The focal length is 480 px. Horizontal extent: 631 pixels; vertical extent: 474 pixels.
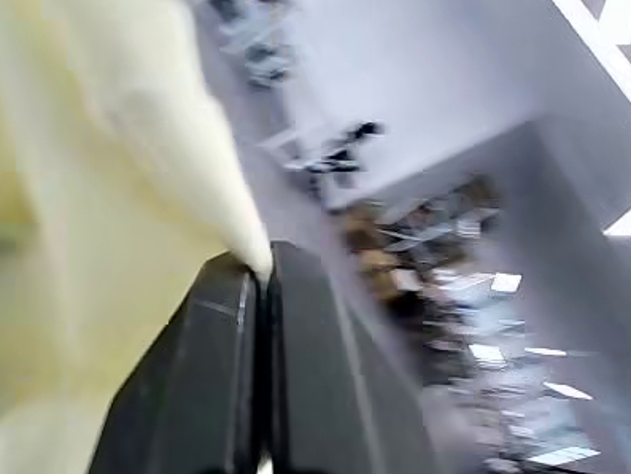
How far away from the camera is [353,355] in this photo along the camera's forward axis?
6.4cm

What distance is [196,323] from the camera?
0.214 feet

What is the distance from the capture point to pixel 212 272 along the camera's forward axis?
74 mm

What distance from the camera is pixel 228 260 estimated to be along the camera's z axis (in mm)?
77

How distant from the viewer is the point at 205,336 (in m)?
0.064

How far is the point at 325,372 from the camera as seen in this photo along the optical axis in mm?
61
